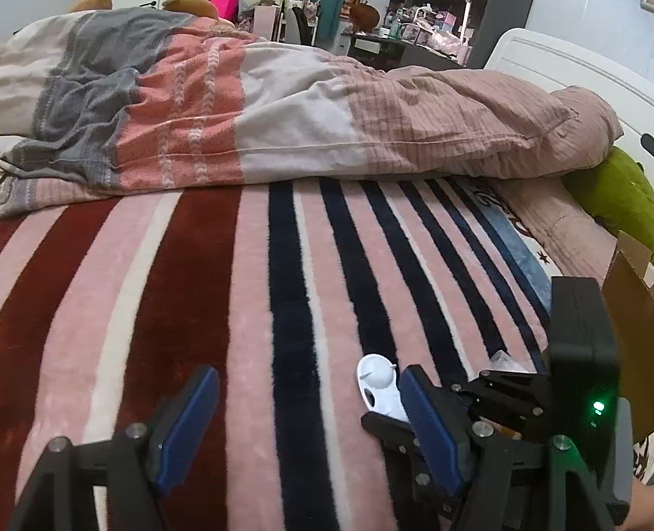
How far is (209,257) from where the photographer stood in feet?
0.863

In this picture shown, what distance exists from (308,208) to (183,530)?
34.2 centimetres

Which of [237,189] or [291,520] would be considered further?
[237,189]

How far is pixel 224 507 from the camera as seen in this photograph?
0.122 m

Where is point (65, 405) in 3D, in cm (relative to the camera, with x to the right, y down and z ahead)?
(-17.6, 9.1, 12.8)

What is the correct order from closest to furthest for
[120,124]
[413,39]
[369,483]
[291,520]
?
1. [291,520]
2. [369,483]
3. [120,124]
4. [413,39]

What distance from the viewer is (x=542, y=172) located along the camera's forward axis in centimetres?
48.8

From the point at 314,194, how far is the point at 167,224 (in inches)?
7.55

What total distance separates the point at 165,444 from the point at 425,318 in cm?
25.3

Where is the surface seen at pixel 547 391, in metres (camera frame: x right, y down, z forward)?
(0.148, 0.078, 0.146)

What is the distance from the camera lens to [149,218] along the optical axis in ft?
0.926

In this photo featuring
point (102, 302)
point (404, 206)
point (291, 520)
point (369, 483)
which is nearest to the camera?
point (291, 520)

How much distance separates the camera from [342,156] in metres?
0.379

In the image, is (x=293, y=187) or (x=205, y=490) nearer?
(x=205, y=490)

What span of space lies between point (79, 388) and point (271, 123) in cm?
34.4

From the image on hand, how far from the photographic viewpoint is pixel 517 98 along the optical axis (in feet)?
1.305

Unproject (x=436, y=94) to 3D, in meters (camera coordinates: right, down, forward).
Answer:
(0.184, -0.287, 0.423)

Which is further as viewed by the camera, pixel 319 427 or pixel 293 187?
pixel 293 187

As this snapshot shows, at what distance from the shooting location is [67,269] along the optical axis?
0.668 feet

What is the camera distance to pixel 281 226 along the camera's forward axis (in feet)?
1.060

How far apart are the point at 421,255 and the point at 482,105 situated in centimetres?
31.8

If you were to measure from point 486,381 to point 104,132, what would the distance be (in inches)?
18.56

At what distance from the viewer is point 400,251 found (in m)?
0.344
